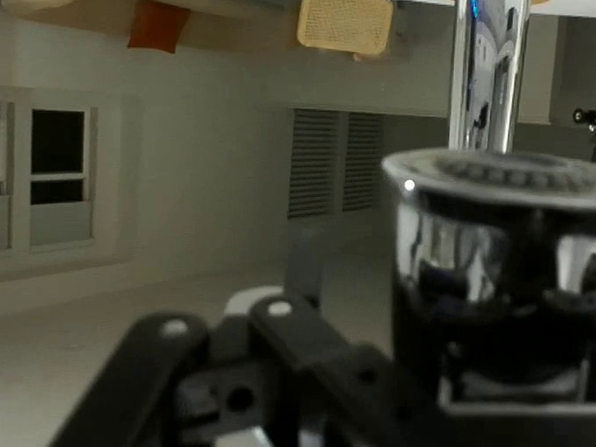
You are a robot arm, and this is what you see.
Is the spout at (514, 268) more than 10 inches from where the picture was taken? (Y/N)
N.
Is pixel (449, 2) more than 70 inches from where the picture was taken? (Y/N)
N.
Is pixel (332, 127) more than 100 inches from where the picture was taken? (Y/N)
Y.
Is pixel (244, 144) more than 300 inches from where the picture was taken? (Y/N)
N.
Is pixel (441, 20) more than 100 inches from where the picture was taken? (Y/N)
Y.
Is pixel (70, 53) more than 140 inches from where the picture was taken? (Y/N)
Y.
